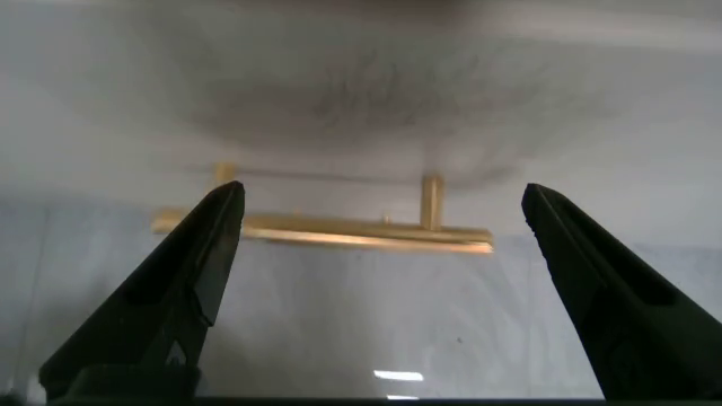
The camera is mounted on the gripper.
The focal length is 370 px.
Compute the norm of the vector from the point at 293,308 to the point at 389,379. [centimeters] Looks like 18.2 centimeters.
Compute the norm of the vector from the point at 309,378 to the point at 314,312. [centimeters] Looks like 9.9 centimeters.
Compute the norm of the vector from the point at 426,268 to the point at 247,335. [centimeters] Looks like 29.3 centimeters.
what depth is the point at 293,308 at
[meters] Estimated at 0.567 meters.
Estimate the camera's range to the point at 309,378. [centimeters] Estimated at 56.2 centimeters.
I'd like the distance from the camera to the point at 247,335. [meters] The depth is 0.562 meters.
